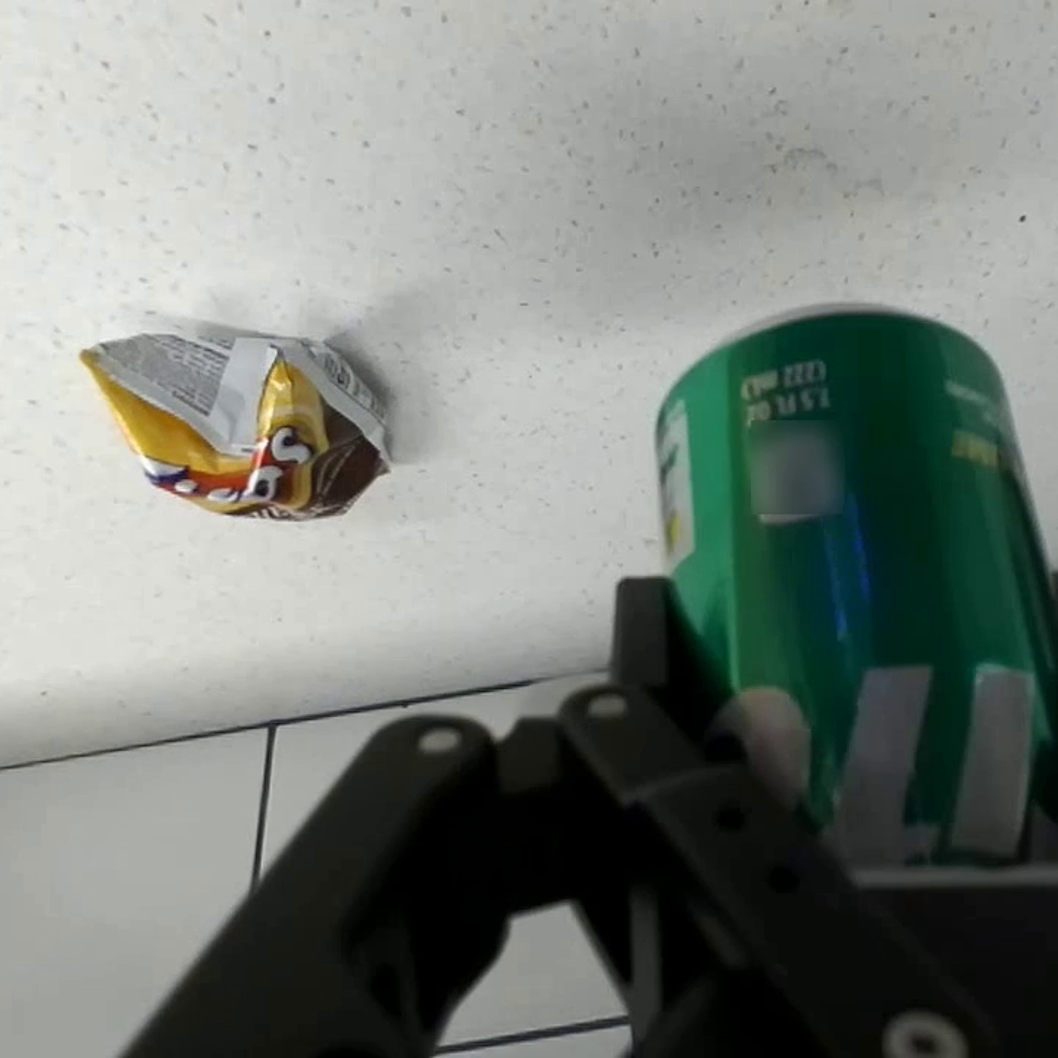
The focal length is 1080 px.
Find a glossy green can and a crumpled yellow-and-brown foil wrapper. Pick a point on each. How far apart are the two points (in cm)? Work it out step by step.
Glossy green can: at (867, 457), depth ≈ 13.9 cm
Crumpled yellow-and-brown foil wrapper: at (253, 428), depth ≈ 39.8 cm
Offset across the image ≈ 17.8 cm
Depth offset = 39.8 − 13.9 = 25.9 cm
Straight-line distance = √(offset across the image² + depth offset²) = √(17.8² + 25.9²) = 31.4 cm
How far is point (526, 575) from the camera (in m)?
0.58
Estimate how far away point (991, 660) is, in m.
0.13
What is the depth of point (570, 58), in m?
0.36
